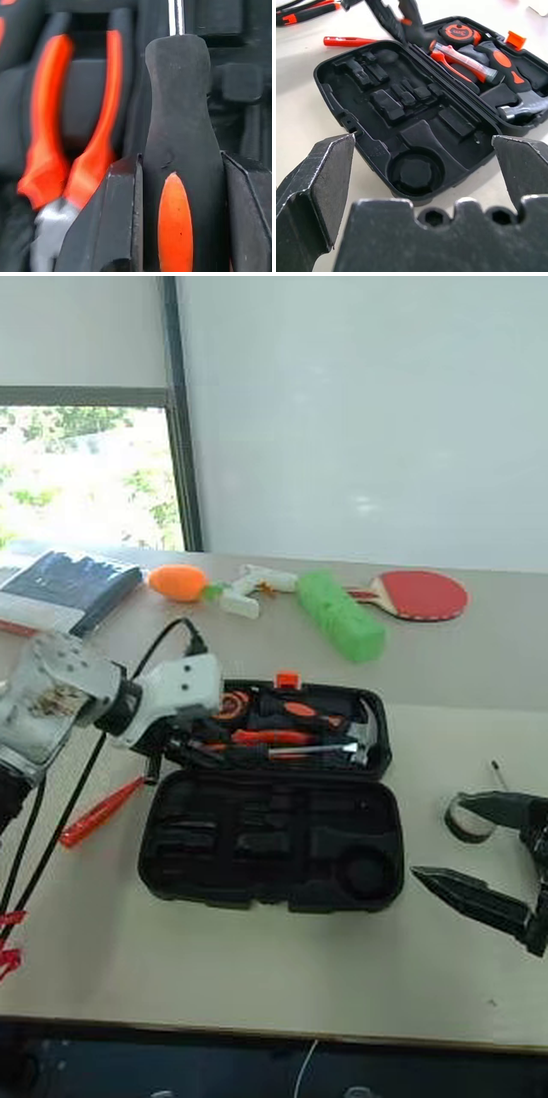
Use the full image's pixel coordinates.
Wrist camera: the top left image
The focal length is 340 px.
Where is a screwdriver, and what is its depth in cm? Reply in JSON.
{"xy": [177, 198], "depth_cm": 8.0}
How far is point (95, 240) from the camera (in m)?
0.062
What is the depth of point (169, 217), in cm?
7.9
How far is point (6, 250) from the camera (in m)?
0.134
